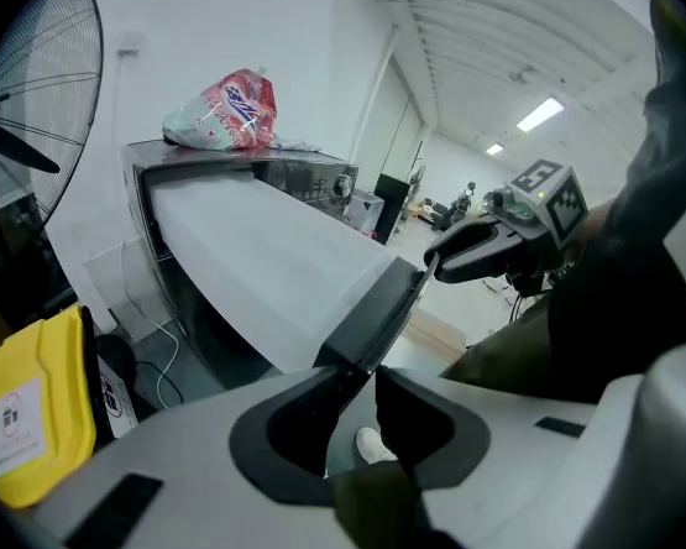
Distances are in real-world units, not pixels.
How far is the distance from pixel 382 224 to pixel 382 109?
66.27 inches

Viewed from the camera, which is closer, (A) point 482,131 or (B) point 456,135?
(A) point 482,131

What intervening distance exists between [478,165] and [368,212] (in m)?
4.426

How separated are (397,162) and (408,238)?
1732mm

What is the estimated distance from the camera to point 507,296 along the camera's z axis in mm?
2865

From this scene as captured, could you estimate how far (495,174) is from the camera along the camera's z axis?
358.3cm

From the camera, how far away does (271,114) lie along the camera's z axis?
390 millimetres

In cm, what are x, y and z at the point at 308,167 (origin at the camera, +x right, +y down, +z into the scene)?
(-7.9, -24.1, 38.4)

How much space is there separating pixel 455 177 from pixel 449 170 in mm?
256

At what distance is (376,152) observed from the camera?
265.7 cm

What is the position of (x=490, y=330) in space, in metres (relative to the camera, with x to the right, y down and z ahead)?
(1.992, 0.764, 2.047)

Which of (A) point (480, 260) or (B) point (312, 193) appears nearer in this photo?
(A) point (480, 260)

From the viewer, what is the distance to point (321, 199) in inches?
19.24

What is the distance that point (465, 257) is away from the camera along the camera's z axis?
17.6cm

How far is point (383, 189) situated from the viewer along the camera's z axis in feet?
7.050

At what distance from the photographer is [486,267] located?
0.166 m

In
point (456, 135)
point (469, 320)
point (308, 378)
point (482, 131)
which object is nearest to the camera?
point (308, 378)

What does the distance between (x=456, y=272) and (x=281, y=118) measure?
1.357 metres

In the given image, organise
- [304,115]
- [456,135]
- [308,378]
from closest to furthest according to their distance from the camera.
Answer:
[308,378], [304,115], [456,135]

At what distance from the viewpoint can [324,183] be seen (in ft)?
1.510

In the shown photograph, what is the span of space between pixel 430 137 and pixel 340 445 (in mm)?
5983

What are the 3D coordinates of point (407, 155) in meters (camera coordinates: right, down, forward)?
(1.495, -2.843, 3.826)

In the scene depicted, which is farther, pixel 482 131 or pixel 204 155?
pixel 482 131
